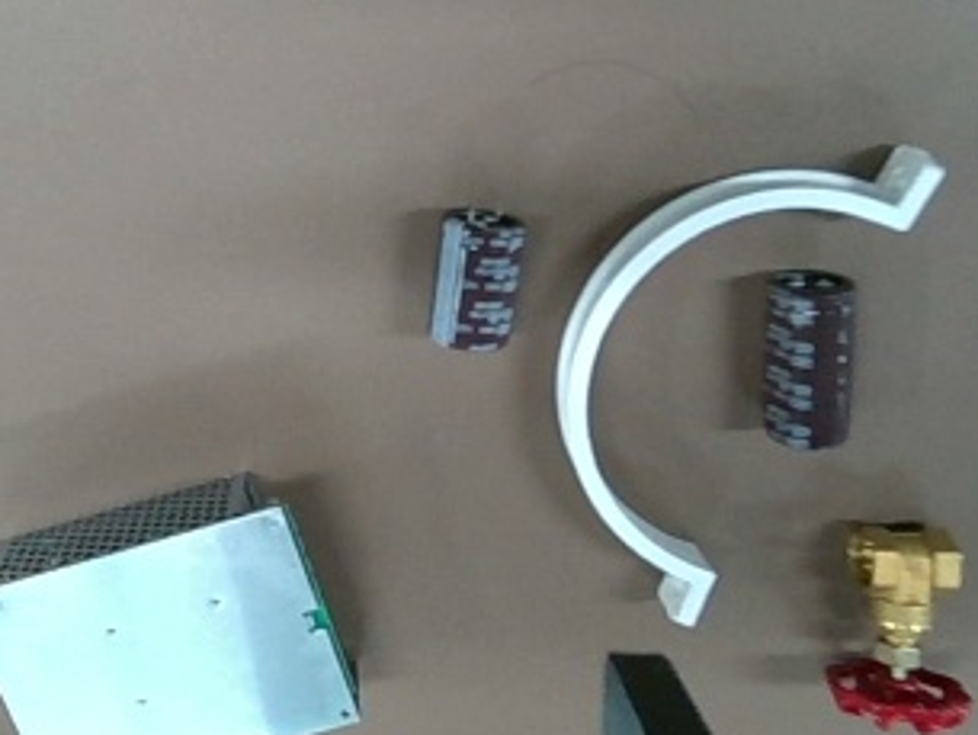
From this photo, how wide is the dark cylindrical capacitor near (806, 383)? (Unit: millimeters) Just about 29 millimeters.
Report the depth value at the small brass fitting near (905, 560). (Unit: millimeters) Roughly 477 millimeters from the viewpoint.
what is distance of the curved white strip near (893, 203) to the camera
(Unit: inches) Depth: 17.2 inches.
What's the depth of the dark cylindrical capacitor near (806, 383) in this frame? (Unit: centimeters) Around 45.1 centimeters.
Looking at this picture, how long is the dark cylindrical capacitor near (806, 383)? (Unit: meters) My estimate is 0.065 meters.
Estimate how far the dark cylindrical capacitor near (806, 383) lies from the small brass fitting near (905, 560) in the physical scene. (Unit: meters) Roughly 0.090 meters in a straight line.
